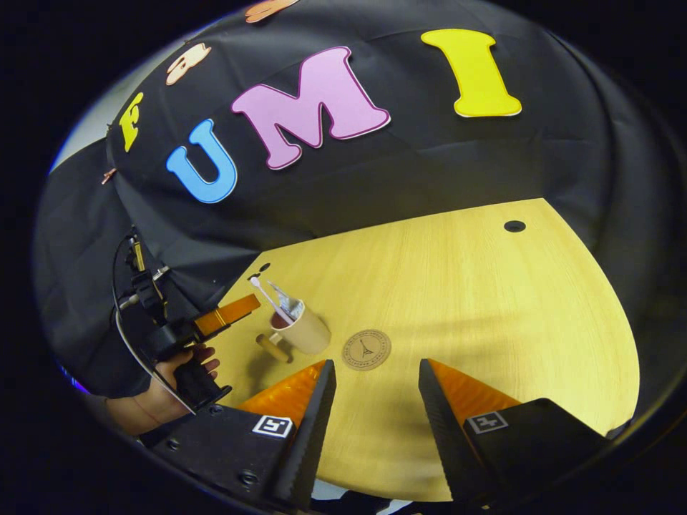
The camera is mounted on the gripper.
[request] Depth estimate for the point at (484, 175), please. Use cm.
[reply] Close to 46.8 cm.
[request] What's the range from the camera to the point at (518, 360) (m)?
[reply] I'd estimate 0.199 m.
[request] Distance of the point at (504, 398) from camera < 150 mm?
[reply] Yes.
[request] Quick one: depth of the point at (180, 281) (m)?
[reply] Approximately 0.991 m.
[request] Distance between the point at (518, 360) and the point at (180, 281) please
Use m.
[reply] Best guess: 1.347 m.
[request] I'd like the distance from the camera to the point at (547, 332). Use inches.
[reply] Roughly 7.9 in from the viewpoint.
